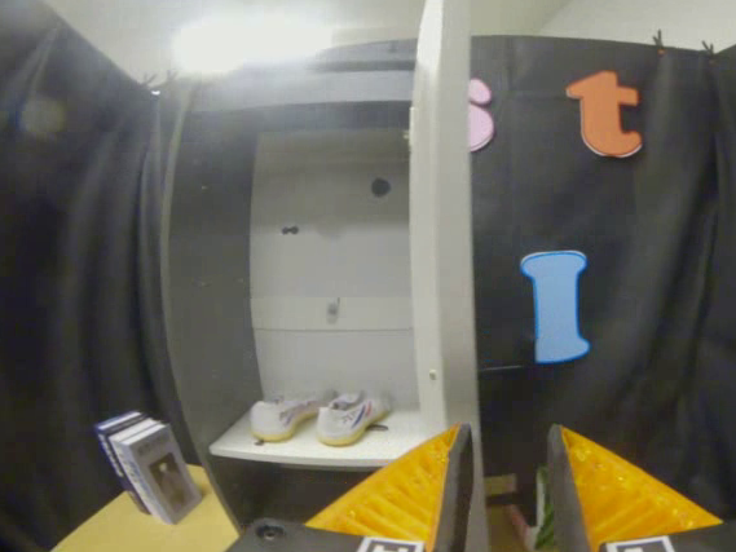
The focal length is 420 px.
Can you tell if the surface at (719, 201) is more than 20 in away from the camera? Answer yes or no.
Yes
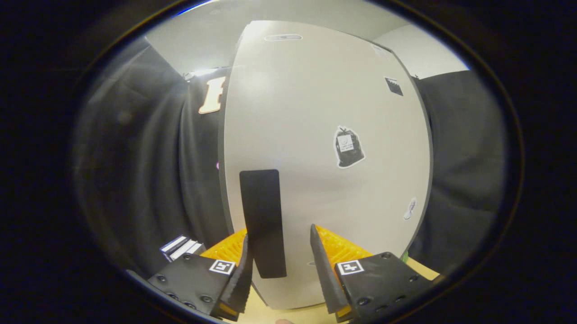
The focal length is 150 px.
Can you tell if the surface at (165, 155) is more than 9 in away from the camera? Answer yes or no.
Yes
